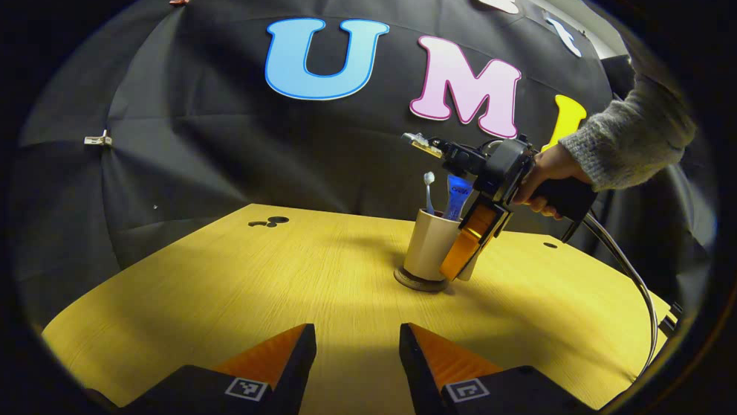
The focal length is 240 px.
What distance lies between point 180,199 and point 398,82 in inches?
28.35

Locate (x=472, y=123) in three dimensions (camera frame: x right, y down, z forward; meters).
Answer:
(0.295, -0.275, 0.592)

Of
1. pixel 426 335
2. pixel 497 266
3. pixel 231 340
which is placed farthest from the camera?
pixel 497 266

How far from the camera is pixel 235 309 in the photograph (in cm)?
22.5

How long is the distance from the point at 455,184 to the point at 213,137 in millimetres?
615

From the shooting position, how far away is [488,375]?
6.4 cm

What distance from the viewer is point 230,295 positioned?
0.811 feet

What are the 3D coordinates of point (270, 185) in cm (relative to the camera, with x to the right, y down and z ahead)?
(-28.5, -7.7, 65.5)

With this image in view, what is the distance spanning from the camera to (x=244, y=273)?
30.9 centimetres

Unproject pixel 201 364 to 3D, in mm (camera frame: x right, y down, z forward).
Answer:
(-150, 157, 129)

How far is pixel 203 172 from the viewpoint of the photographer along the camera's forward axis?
56.2 centimetres

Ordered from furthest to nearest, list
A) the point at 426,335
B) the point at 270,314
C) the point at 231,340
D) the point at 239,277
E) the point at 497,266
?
the point at 497,266 > the point at 239,277 > the point at 270,314 > the point at 231,340 > the point at 426,335

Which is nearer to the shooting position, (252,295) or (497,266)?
(252,295)

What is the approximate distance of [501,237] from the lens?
663 mm

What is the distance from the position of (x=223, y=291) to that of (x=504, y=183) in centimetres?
37.1

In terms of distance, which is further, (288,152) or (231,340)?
(288,152)

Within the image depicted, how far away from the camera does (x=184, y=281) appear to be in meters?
0.246

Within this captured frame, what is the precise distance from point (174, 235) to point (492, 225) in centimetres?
79.1

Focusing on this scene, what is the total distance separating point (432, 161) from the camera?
2.093ft

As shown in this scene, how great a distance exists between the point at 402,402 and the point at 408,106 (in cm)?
65.3

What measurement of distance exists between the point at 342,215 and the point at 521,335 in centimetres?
58.2

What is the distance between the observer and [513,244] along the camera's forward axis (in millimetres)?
614
